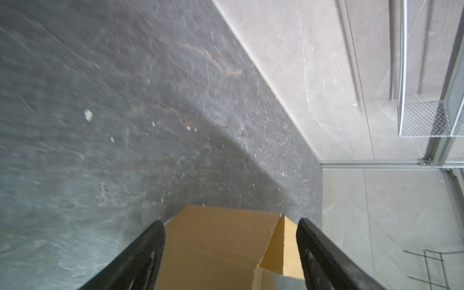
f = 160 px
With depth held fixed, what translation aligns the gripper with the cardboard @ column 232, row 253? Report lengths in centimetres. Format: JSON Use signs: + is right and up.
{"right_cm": 0.2, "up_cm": -6.8}
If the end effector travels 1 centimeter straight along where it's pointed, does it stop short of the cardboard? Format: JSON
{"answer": true}
